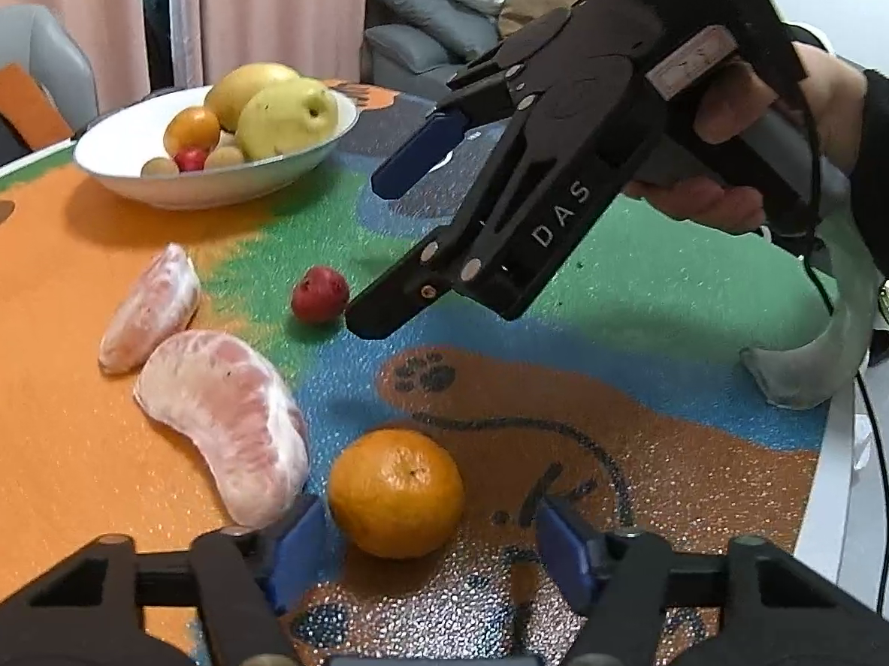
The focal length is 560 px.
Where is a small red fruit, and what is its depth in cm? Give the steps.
Pixel: (319, 297)
Endpoints: (307, 323), (333, 269)
Size in pixels = sqrt((333 - 307)^2 + (323 - 269)^2) = 60 px
Real size: about 2.5 cm
Depth = focal length * real size / size in pixels = 560 * 2.5 / 60 = 23.3 cm
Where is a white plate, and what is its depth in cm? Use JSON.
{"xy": [128, 138], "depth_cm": 34.8}
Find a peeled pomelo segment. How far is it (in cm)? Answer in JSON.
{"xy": [203, 382], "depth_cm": 18.9}
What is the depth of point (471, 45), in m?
1.813
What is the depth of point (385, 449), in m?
0.154
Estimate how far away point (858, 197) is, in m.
0.185
